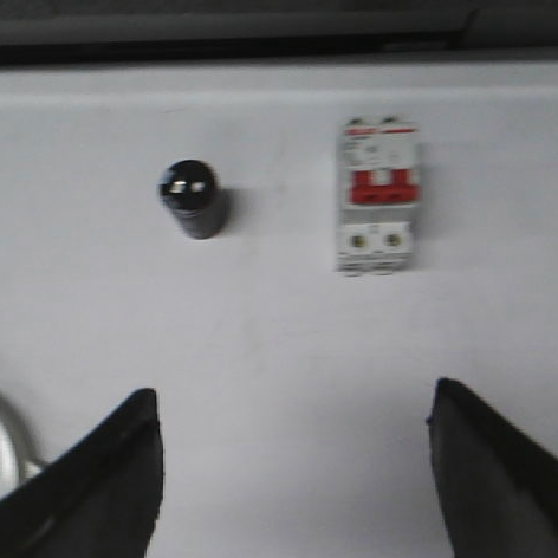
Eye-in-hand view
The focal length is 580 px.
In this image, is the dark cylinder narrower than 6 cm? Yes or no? yes
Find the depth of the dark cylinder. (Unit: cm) 29.5
